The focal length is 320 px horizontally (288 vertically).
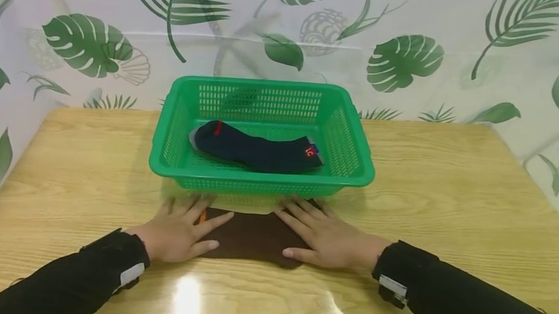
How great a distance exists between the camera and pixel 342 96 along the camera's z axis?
63.4 centimetres

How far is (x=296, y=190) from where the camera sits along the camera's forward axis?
56.3 centimetres

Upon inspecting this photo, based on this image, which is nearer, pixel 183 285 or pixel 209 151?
pixel 183 285

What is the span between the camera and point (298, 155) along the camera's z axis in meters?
0.623

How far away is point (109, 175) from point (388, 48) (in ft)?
1.888

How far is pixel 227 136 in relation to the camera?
0.621 meters

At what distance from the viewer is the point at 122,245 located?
37.0 centimetres

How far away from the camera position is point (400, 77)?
26.03 inches

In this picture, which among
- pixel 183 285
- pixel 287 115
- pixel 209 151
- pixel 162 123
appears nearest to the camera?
pixel 183 285

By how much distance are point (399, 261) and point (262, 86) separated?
420 mm

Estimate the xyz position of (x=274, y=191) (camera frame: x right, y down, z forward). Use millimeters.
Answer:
(-10, 68, 579)

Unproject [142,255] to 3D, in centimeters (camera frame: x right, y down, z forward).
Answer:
(-16.3, 13.0, 37.6)

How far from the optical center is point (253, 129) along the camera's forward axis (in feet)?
2.203

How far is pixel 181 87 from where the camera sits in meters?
0.592

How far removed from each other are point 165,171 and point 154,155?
0.104ft

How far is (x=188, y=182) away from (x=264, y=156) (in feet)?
0.511

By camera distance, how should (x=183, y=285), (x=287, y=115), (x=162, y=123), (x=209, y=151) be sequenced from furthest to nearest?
(x=287, y=115) → (x=209, y=151) → (x=162, y=123) → (x=183, y=285)

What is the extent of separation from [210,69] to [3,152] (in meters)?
0.394

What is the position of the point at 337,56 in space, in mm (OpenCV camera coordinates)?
(109, -212, 602)

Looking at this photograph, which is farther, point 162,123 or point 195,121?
point 195,121

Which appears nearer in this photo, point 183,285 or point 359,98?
point 183,285

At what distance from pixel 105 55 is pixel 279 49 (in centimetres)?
32.2

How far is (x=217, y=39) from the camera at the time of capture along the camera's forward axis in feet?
1.820
